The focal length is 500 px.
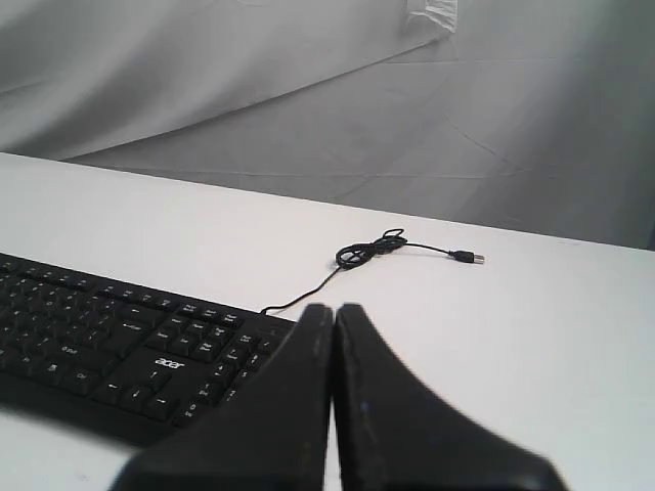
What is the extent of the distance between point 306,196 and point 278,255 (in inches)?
21.50

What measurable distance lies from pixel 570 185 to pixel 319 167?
19.18 inches

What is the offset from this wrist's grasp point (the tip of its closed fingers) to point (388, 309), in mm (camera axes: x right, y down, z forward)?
(56, 46, 355)

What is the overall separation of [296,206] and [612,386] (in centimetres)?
42.3

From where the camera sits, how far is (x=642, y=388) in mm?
396

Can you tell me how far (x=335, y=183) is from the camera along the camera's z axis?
3.509 feet

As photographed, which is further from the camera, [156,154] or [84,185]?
[156,154]

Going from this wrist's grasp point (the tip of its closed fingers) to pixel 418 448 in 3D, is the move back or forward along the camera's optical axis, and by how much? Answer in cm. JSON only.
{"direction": "back", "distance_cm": 6.2}

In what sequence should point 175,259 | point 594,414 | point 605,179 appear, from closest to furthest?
point 594,414 < point 175,259 < point 605,179

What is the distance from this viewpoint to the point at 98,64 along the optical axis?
3.489 ft

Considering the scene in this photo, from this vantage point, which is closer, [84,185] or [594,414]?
[594,414]

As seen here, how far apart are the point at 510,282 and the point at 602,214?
54.7cm

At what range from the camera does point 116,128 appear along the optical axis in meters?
1.129

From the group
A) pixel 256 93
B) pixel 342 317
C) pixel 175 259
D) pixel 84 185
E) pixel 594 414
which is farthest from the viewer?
pixel 256 93

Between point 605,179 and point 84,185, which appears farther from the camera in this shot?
point 605,179

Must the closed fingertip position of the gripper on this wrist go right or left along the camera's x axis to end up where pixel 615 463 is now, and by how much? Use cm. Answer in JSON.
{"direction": "right", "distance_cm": 18.5}

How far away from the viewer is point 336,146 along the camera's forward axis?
103.8 cm

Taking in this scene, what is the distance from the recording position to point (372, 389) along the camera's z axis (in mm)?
77

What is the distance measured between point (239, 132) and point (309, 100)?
17.1cm

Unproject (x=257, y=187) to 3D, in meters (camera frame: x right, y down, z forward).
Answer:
(-0.155, -0.082, 1.122)

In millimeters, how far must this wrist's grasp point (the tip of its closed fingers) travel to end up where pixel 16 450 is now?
294

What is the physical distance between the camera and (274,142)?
1068 millimetres

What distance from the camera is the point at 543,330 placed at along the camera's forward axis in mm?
457

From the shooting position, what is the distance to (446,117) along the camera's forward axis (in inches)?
37.87

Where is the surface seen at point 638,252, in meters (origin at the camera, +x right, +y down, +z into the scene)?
(0.375, 0.033, 0.613)

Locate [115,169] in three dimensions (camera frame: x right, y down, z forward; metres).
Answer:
(-0.491, -0.128, 1.178)

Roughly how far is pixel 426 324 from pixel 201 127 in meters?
0.790
